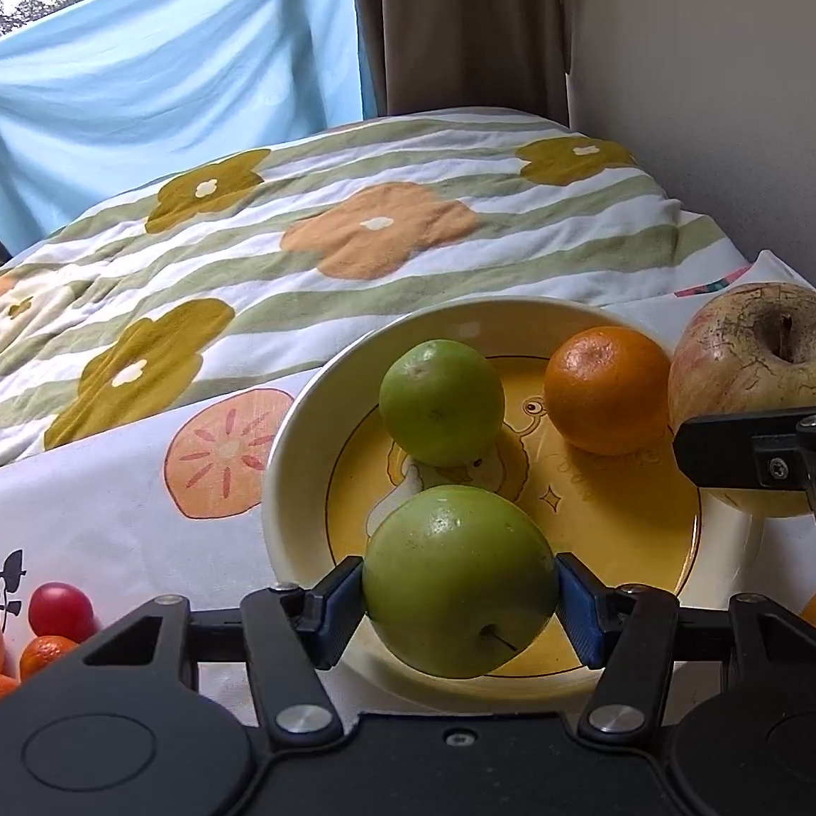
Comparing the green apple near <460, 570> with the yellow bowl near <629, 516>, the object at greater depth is the yellow bowl.
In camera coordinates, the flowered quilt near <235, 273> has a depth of 26.9 inches.
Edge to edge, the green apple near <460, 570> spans 1.9 inches.
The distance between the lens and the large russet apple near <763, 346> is 4.9 inches.
